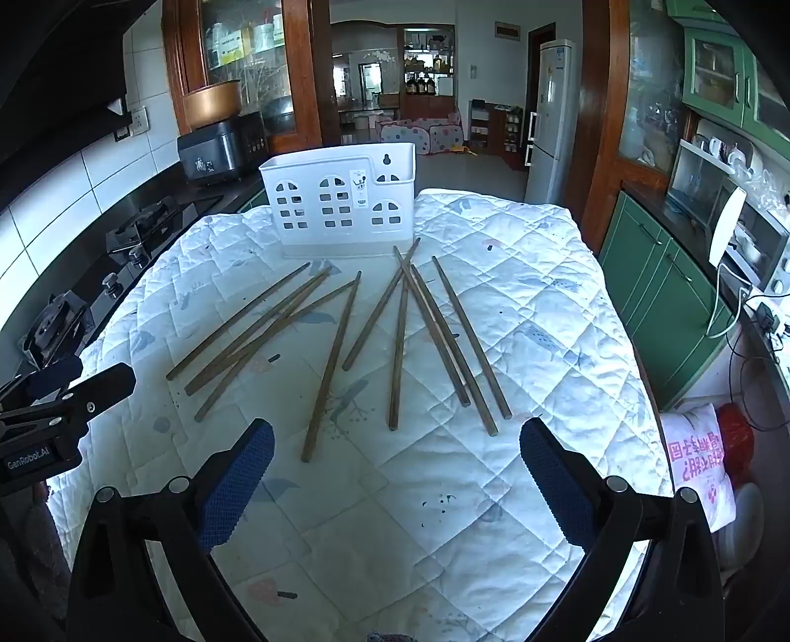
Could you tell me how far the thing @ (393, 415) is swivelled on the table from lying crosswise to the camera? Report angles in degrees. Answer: 86 deg.
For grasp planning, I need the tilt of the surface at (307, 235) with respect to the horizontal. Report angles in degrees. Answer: 87 deg.
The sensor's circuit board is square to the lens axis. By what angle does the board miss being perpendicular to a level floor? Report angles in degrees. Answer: 45 deg.
